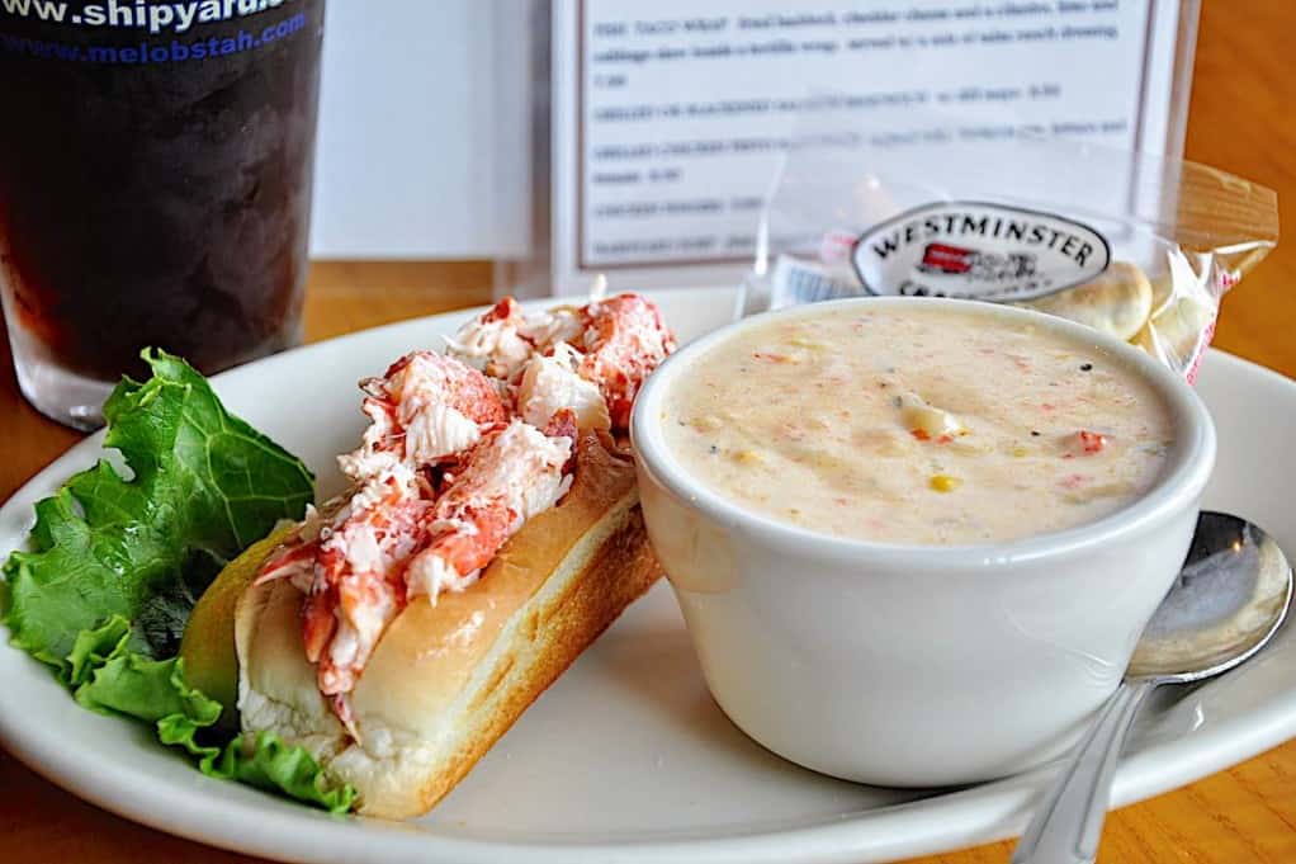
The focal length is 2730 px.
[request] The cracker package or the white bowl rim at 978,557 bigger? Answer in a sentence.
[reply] In actual size, the bigger of the white bowl rim at 978,557 and the cracker package is the cracker package.
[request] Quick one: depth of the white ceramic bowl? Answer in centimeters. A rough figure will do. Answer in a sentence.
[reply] The depth at the white ceramic bowl is 44 cm.
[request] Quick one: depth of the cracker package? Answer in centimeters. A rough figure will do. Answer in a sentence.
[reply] The range from the camera to the cracker package is 63 cm.
